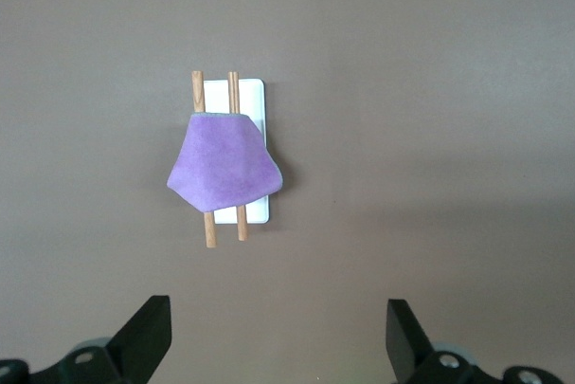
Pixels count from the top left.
Input: Sideways and up-down adjustment to point the claw at the purple towel at pixel (225,169)?
Output: Depth aside, aligning with the purple towel at pixel (225,169) needs a move of 96 millimeters left and 48 millimeters up.
Input: How far forward, along the gripper's axis, is the purple towel at pixel (225,169) from the tips of the jaws?
Output: The approach depth from the fingertips to the purple towel at pixel (225,169) is about 341 millimeters.
